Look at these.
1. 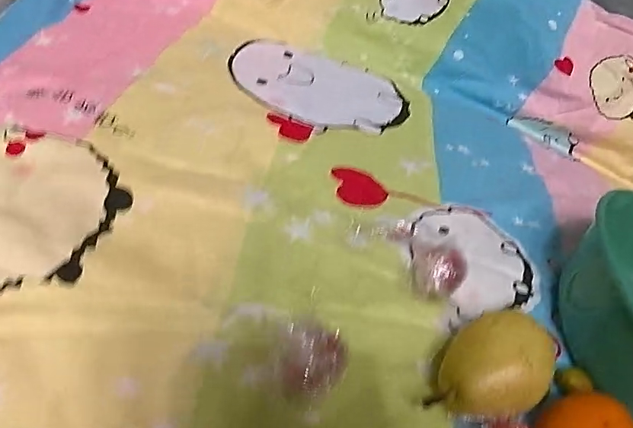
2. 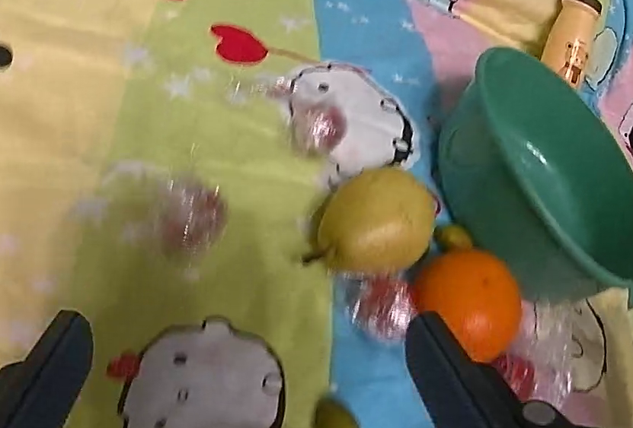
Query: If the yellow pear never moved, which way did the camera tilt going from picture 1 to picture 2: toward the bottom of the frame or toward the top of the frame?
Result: toward the bottom of the frame
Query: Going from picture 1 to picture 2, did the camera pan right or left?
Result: right
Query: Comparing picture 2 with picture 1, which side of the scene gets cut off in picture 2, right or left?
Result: left
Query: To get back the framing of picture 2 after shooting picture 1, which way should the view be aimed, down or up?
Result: down
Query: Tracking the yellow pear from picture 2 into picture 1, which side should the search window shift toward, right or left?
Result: right
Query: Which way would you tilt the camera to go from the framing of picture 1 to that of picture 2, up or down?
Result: down
